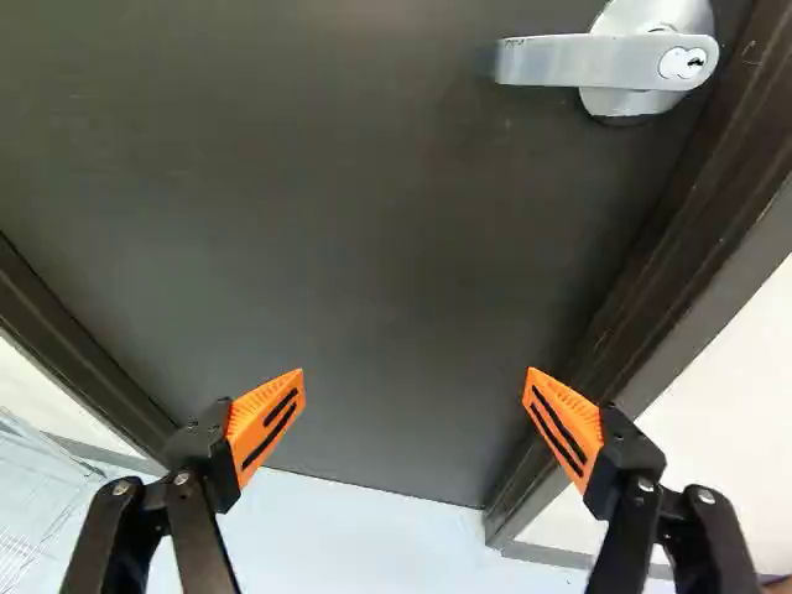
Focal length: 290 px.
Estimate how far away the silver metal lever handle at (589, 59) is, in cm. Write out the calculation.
Physical size ~ 12.3 cm
Edge pixels: (493, 56), (716, 63)
Size in pixels = sqrt((716 - 493)**2 + (63 - 56)**2) = 223 px
Distance from the camera = focal length * physical size / size in pixels = 290 * 12.3 / 223 = 16.0 cm
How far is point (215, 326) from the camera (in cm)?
49.5
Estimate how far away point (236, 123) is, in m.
0.28
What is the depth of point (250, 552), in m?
0.77
